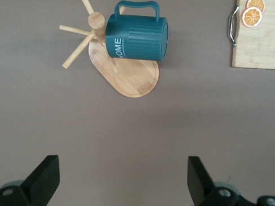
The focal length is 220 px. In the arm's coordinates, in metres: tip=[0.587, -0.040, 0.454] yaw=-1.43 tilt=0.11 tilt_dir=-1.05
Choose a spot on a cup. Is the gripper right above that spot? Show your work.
Cup: pixel (138, 39)
Where the gripper would land: (116, 101)
Error right in the image ≈ 0.036 m
Error up in the image ≈ 0.131 m
Image right, in the arm's axes = (cos(yaw), sin(yaw)) = (cos(-1.43), sin(-1.43)) = (0.140, -0.990)
Image up, in the arm's axes = (-sin(yaw), cos(yaw)) = (0.990, 0.140)
Move = error right * image right + error up * image up = 0.036 * (0.140, -0.990) + 0.131 * (0.990, 0.140) = (0.135, -0.017) m
New position = tip + move = (0.587, -0.040) + (0.135, -0.017) = (0.722, -0.057) m
Length of the move = sqrt(0.135^2 + (-0.017)^2) = 0.136 m
Lined up (within 0.02 m)? 0.136 >= 0.02, so no
